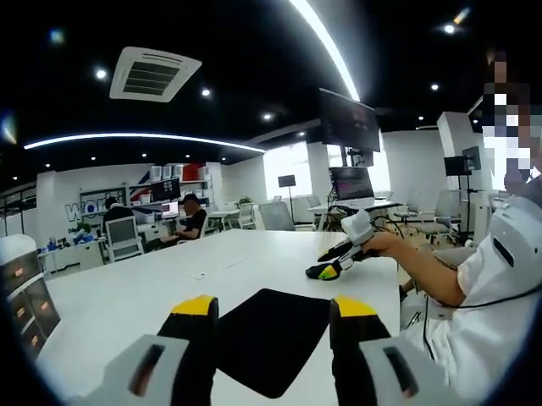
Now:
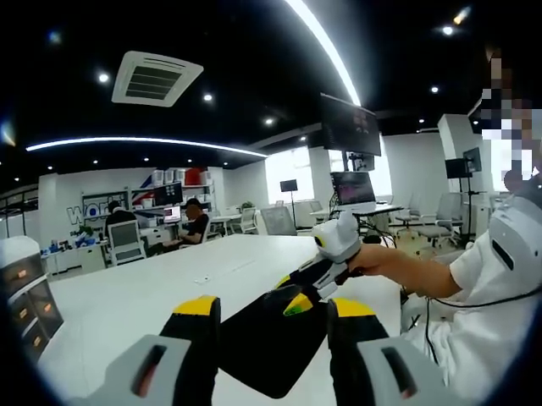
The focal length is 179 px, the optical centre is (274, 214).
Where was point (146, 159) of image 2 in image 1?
[144, 155]
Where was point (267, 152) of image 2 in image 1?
[265, 147]
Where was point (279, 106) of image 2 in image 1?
[278, 102]
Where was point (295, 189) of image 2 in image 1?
[293, 184]
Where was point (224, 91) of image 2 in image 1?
[223, 86]
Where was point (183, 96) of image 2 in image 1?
[181, 92]
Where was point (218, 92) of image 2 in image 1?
[217, 87]
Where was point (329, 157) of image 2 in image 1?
[327, 153]
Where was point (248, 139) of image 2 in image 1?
[246, 134]
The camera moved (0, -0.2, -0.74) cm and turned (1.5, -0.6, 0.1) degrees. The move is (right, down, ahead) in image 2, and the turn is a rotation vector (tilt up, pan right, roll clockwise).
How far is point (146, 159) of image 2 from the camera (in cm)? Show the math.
In image 1: (144, 155)
Lens distortion: too large to triangulate
Depth ≈ 387.6 cm
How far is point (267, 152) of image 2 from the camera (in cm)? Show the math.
In image 1: (265, 147)
Lens distortion: small
With the camera's turn undone = (265, 147) rotated by (-1.5, 0.6, -0.1) degrees = (267, 152)
Shift in x = 267 − 267 = 0 px, too small to triangulate
Depth ≈ 579.8 cm
